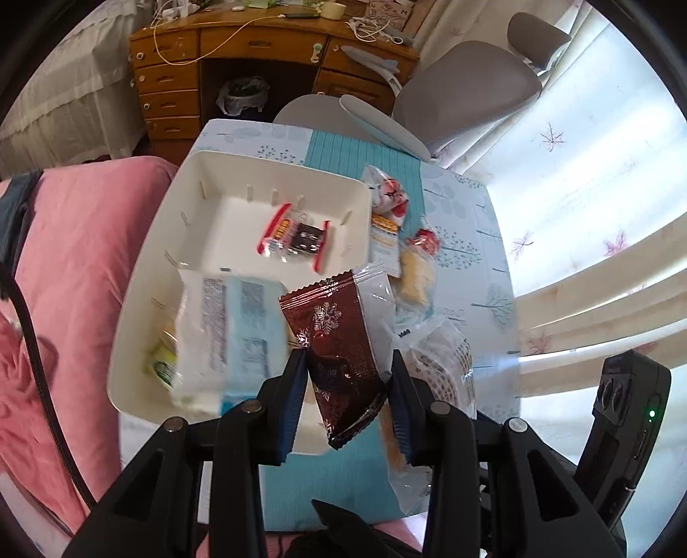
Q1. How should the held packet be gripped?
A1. Gently, without crushing its contents.

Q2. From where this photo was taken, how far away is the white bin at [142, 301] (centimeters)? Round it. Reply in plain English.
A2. About 23 centimetres from the camera.

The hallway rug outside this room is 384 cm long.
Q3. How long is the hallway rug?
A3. 384 cm

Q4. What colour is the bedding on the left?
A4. The bedding on the left is pink.

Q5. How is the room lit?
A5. The room is brightly lit, with daylight coming through the curtains on the right.

